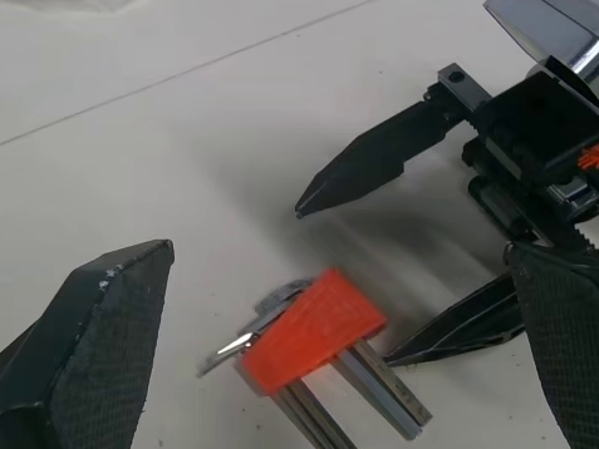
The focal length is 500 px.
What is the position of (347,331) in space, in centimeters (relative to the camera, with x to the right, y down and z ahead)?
(1.7, 3.9, 18.0)

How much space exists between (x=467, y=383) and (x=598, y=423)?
0.367 ft

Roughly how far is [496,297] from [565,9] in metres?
0.091

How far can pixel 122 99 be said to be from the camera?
285 mm

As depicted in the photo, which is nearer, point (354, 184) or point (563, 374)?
point (563, 374)

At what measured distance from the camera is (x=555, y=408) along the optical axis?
8.4cm

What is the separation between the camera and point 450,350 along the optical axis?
0.564 feet

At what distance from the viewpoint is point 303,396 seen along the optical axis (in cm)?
17.0

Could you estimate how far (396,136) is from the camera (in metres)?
0.198

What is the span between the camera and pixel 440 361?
18.4 centimetres

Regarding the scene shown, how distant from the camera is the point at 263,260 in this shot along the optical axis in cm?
21.2

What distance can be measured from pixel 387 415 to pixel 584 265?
110 millimetres

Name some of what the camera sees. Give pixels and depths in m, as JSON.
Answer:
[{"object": "holder", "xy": [314, 321], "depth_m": 0.182}]

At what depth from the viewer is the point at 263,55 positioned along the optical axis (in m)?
0.323

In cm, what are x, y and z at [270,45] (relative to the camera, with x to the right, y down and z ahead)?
(-1.9, -12.2, 33.2)

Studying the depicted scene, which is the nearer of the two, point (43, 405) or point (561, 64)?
point (43, 405)

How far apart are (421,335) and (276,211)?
3.49 inches

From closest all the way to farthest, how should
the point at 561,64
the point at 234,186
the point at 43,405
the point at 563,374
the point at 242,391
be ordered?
the point at 43,405 → the point at 563,374 → the point at 561,64 → the point at 242,391 → the point at 234,186
